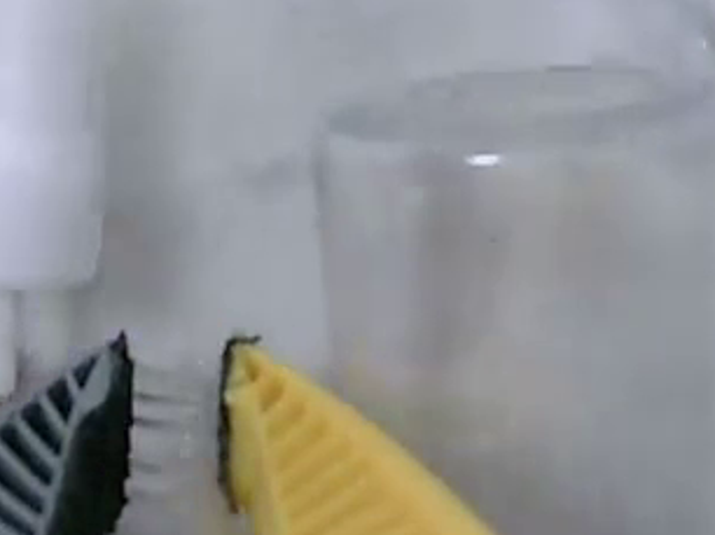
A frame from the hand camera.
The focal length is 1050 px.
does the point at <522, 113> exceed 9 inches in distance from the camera no
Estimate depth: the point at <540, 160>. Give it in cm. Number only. 13.7
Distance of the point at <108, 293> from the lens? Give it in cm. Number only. 15.0
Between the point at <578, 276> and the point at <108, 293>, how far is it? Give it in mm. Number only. 65
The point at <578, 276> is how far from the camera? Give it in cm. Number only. 14.1
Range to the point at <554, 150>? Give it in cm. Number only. 13.7
